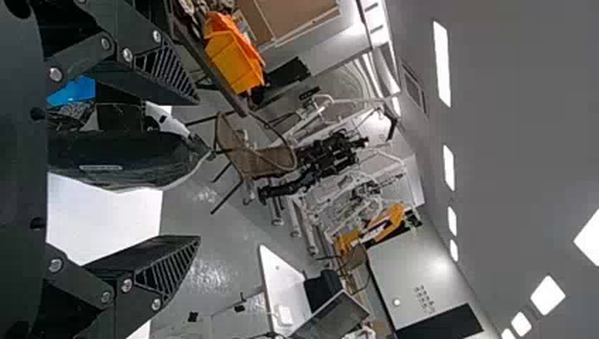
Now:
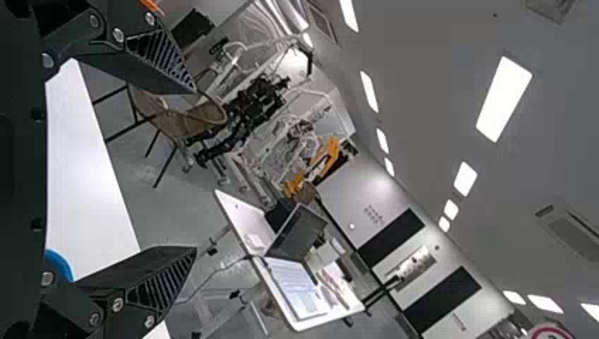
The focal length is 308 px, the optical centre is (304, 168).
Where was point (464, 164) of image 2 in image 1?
[548, 279]
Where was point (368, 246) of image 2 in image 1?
[410, 331]
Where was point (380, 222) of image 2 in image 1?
[430, 308]
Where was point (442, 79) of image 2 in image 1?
[538, 177]
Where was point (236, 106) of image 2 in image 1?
[309, 154]
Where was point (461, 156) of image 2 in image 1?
[546, 269]
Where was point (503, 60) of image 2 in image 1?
out of view
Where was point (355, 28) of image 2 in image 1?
[447, 103]
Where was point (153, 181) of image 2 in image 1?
[212, 207]
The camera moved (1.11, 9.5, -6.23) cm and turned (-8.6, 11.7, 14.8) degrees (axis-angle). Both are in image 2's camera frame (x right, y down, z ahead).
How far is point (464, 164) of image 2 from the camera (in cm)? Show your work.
Same point in image 1: (548, 279)
Lens distortion: small
Corrected for the turn = (548, 279) rotated by (8.6, -11.7, -14.8) degrees = (466, 171)
Disparity in y = 171 - 164 = 7 px, too small to triangulate
Depth ~ 450.2 cm
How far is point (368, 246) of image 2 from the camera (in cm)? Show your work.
Same point in image 1: (410, 331)
Lens distortion: small
Corrected for the turn = (410, 331) rotated by (8.6, -11.7, -14.8) degrees = (368, 248)
Disparity in y = 248 - 246 = 2 px, too small to triangulate
Depth ~ 809.9 cm
